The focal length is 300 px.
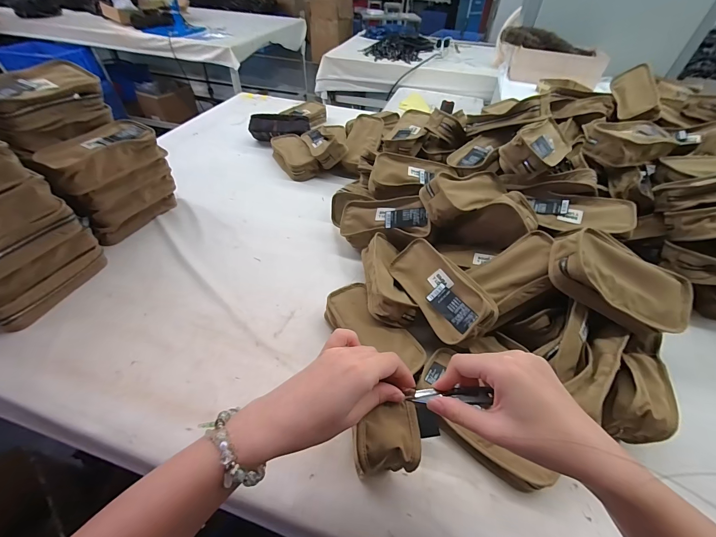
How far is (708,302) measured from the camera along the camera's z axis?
57.5 centimetres

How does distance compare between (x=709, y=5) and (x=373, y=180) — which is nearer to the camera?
(x=373, y=180)

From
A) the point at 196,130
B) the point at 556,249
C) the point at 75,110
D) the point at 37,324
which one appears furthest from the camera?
the point at 196,130

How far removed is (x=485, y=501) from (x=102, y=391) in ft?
1.77

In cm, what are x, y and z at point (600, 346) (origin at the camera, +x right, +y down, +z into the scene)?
(34.6, 11.0, 43.2)

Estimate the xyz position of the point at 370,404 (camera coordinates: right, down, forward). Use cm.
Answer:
(1.0, 11.3, 25.3)

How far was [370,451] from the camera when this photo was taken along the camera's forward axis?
0.812 ft

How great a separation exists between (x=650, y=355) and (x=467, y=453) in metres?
0.30

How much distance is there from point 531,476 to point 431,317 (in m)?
0.22

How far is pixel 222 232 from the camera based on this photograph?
2.228ft

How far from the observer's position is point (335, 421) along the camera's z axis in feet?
0.75

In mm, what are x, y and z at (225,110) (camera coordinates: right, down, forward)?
(-504, -601, 1156)

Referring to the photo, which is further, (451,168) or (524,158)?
(451,168)

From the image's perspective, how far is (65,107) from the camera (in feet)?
1.78

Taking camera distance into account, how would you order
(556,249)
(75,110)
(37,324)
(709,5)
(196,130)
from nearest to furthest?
(556,249) < (37,324) < (75,110) < (196,130) < (709,5)

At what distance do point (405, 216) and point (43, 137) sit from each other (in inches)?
25.52

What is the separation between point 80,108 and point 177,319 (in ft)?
1.44

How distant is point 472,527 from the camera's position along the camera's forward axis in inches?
13.85

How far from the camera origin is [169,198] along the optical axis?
72.4 cm

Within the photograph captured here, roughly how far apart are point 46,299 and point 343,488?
586 mm

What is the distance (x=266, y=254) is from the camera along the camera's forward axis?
64.6 centimetres

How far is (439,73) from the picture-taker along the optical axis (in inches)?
67.80

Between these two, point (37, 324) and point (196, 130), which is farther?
point (196, 130)
